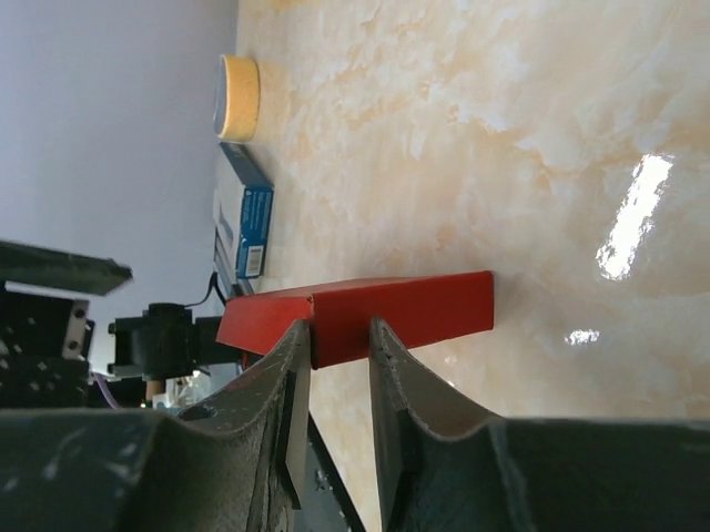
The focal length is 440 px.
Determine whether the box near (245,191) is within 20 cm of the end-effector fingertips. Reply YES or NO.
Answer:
NO
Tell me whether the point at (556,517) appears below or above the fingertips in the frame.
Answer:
below
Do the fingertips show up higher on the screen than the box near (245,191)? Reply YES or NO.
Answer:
NO
